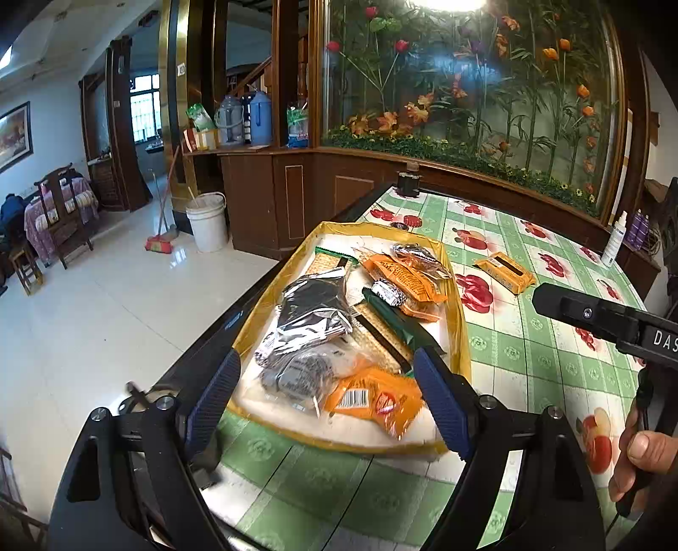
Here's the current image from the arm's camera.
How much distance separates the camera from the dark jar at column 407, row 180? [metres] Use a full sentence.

The dark jar at column 407, row 180 is at a depth of 0.621 metres.

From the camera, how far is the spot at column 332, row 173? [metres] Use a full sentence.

Looking through the camera, the spot at column 332, row 173 is about 1.416 metres away.

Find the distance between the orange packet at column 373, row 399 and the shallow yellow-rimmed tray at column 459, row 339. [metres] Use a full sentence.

Taking depth into account, the orange packet at column 373, row 399 and the shallow yellow-rimmed tray at column 459, row 339 are 0.099 metres apart.

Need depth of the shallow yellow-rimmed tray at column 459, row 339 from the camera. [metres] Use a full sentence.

In this image, the depth of the shallow yellow-rimmed tray at column 459, row 339 is roughly 0.215 metres.

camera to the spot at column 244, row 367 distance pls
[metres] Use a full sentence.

The spot at column 244, row 367 sits 0.217 metres from the camera.

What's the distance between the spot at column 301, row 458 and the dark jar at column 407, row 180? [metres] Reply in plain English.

Straight-line distance, the spot at column 301, row 458 to the dark jar at column 407, row 180: 0.643 metres.

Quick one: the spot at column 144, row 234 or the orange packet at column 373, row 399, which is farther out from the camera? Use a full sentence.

When the orange packet at column 373, row 399 and the spot at column 144, row 234 are compared by camera distance, the farther is the spot at column 144, row 234.

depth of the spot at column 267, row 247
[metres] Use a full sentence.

In camera coordinates, the spot at column 267, row 247 has a depth of 1.719 metres.

